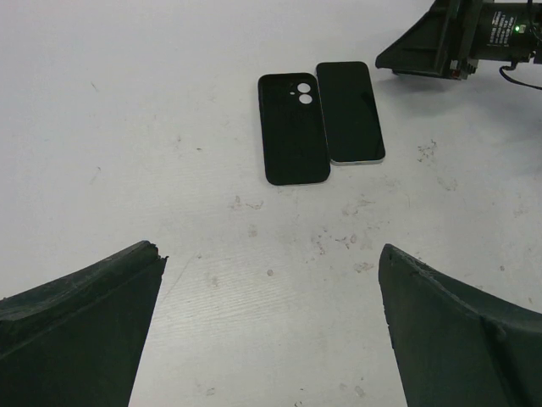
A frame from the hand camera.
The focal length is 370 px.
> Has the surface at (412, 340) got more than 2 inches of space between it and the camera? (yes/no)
yes
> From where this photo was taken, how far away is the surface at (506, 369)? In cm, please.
6.2 centimetres from the camera.
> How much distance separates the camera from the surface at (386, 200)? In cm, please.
About 42.3 centimetres.
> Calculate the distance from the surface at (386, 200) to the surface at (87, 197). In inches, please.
Close to 13.3 inches.
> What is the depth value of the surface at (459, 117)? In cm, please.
About 47.0 centimetres from the camera.
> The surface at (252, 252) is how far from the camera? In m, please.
I'd estimate 0.396 metres.
